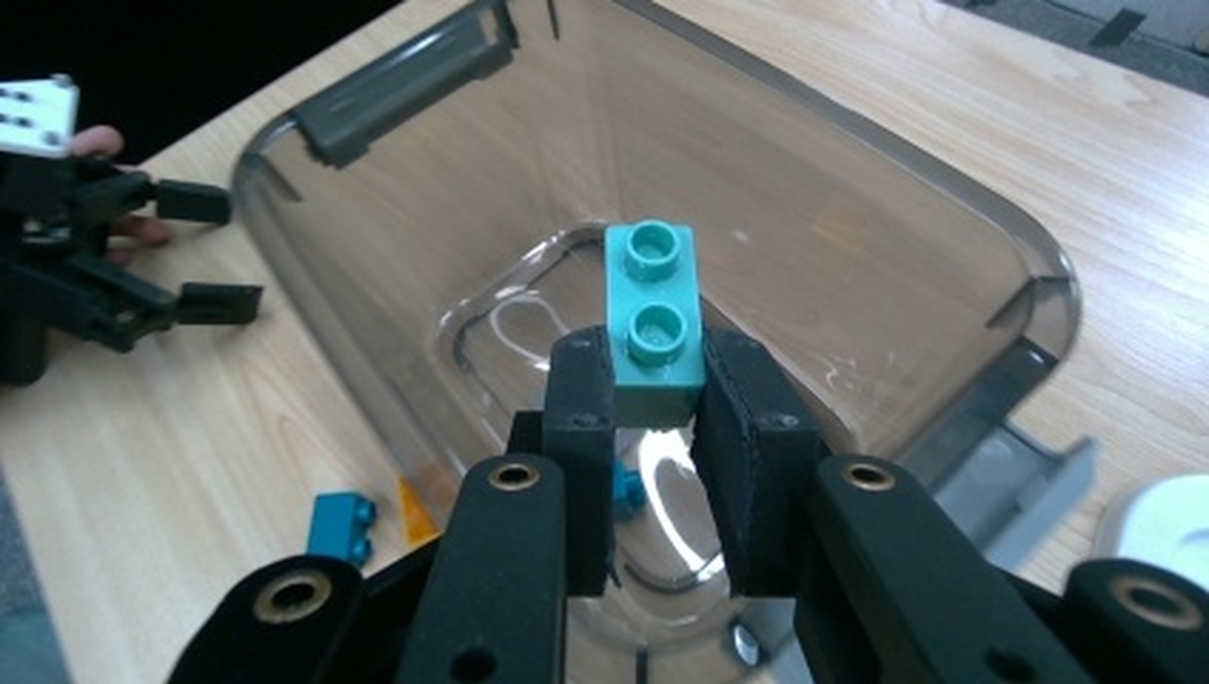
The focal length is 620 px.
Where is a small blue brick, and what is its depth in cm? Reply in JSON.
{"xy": [651, 306], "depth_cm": 10.2}
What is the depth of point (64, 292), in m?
0.278
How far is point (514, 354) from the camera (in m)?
0.312
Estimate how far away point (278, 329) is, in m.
0.342
